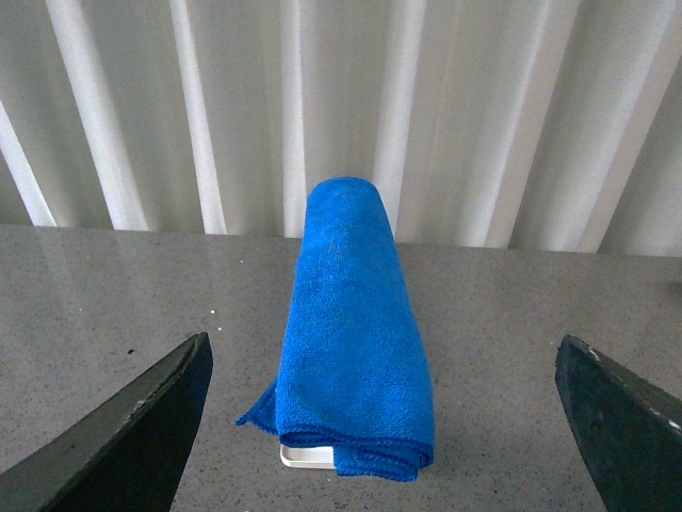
farther from viewpoint the spot at pixel (492, 140) vs the spot at pixel (260, 473) ... spot at pixel (492, 140)
the spot at pixel (218, 444) depth from viewpoint (millimeters) ... 386
dist the spot at pixel (294, 36) to the spot at pixel (260, 473) (millimeters) ... 503
